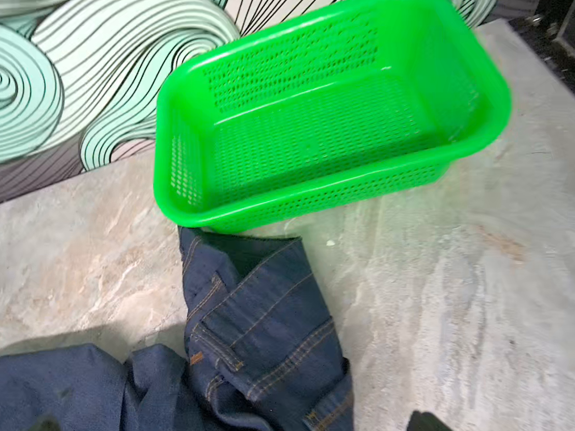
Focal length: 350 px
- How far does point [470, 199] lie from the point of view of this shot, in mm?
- 432mm
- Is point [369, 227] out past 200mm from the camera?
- yes
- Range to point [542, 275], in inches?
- 15.0in
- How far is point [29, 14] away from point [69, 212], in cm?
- 27.0cm
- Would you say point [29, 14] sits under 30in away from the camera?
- yes
